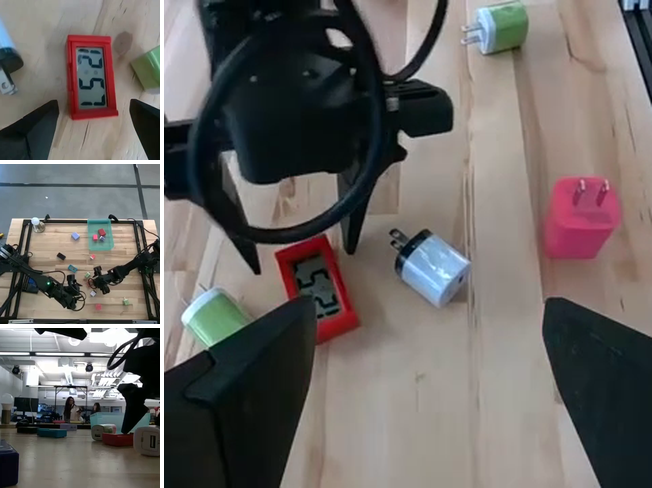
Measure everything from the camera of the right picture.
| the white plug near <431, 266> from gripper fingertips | 14 cm |
